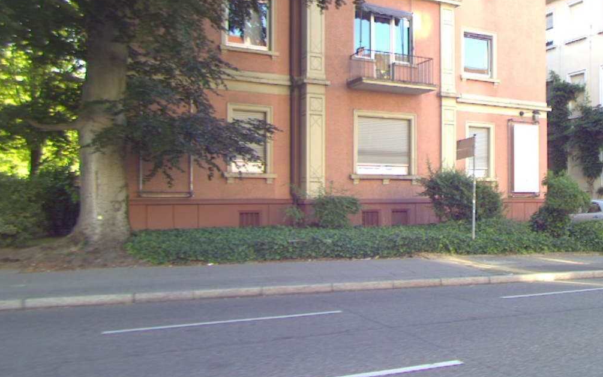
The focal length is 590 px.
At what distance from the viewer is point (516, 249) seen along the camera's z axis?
14.4m

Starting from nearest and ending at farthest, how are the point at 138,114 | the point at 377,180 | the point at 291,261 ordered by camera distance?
the point at 291,261, the point at 138,114, the point at 377,180

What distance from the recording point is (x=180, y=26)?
11267mm

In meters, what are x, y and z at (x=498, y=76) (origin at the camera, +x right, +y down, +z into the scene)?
(7.68, -4.22, 22.13)

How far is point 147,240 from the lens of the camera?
45.3 feet

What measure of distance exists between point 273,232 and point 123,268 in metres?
3.56

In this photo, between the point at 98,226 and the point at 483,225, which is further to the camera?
the point at 483,225

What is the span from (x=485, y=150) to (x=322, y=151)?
7106 mm

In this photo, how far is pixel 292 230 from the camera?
47.5ft

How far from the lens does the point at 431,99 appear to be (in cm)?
2036

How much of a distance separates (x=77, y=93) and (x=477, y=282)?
9420 millimetres

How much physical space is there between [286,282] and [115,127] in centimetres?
506

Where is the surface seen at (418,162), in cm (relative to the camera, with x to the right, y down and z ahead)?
(404, -88, 2017)

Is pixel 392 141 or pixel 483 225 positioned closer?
pixel 483 225

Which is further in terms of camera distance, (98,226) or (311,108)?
(311,108)

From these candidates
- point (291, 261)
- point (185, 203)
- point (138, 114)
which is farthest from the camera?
point (185, 203)

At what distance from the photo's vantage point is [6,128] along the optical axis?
16104mm

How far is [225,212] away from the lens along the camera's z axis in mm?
18542

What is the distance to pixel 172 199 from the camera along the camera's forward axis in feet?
59.2

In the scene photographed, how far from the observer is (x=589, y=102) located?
27.0m

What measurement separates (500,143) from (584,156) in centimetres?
765

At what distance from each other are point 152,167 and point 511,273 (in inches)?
424

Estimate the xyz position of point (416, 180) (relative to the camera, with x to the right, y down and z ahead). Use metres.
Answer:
(3.99, -0.25, 20.15)
